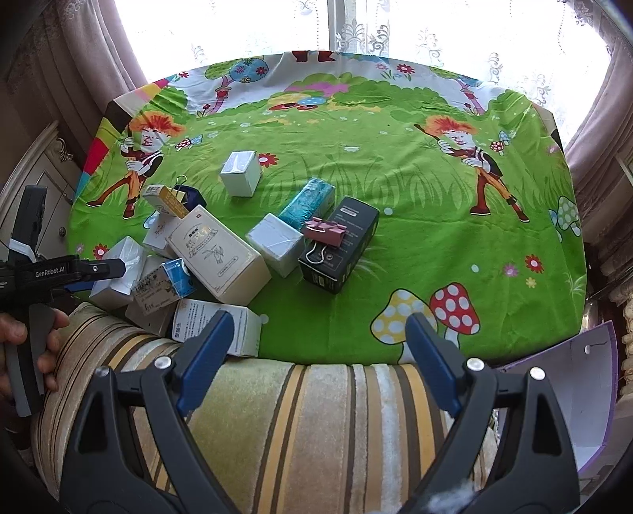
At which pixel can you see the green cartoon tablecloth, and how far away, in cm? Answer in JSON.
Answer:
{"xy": [395, 166], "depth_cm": 31.2}

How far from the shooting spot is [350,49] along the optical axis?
0.476 m

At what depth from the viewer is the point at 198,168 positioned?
334mm

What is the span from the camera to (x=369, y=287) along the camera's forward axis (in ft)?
0.747

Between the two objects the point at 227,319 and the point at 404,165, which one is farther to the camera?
the point at 404,165

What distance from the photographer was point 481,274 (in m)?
0.224

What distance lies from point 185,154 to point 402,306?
0.411 metres

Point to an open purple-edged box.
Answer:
(585, 391)

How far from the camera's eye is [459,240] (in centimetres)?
24.6

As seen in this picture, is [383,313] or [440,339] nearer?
[440,339]

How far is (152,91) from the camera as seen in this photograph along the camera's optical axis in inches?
14.80

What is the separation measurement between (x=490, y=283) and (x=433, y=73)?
52.8 cm

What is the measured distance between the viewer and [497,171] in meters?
0.312

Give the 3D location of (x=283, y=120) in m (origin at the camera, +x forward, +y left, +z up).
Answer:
(0.390, 0.066, 0.223)

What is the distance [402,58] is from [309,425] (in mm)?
727

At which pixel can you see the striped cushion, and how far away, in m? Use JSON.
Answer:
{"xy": [309, 419], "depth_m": 0.118}

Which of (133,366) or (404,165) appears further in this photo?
(404,165)

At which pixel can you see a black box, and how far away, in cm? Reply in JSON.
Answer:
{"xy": [340, 245], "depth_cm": 20.2}

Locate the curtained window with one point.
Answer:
[356, 28]

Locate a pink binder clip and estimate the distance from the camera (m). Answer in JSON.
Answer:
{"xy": [325, 233], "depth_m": 0.200}

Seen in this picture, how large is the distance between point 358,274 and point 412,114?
348 millimetres

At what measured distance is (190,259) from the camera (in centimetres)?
19.2

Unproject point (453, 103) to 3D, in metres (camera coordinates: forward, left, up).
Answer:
(0.411, -0.295, 0.315)
